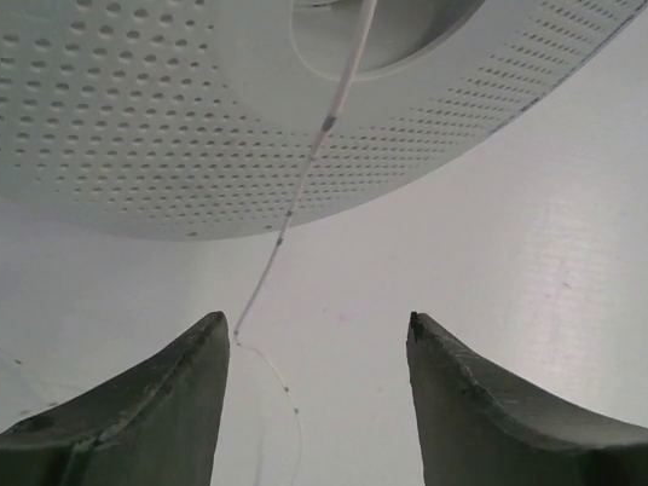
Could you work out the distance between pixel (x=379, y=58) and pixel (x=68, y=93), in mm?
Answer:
Approx. 76 mm
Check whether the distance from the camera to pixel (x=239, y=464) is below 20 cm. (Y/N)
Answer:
N
